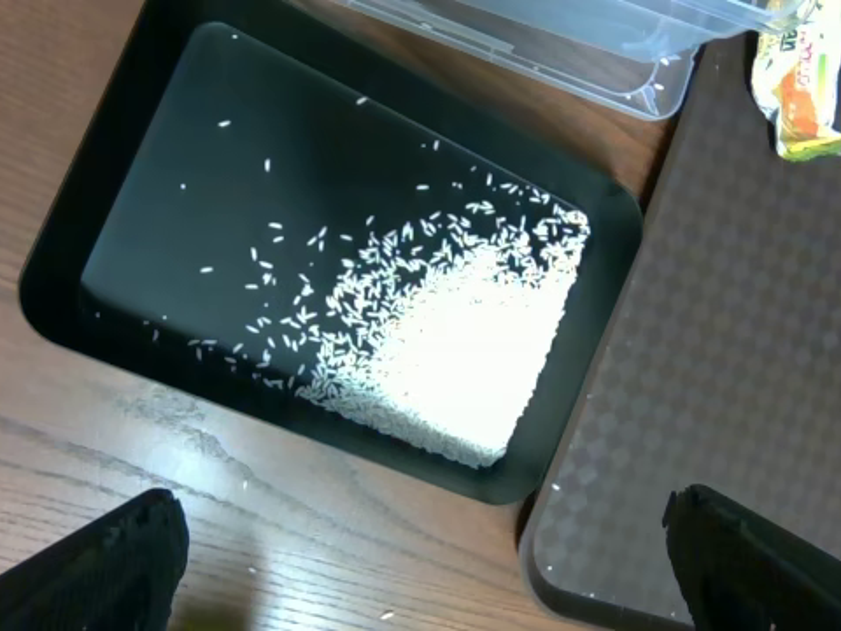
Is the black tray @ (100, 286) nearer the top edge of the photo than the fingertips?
Yes.
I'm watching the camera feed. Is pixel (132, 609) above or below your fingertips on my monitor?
Pixel (132, 609) appears below the fingertips in the photo.
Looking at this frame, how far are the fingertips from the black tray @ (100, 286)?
The gap from the gripper tips to the black tray @ (100, 286) is around 26.2 cm.
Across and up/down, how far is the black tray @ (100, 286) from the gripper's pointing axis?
In the gripper's frame, pointing the fingers straight at the black tray @ (100, 286) calls for a shift of 16.6 cm to the left and 4.2 cm down.
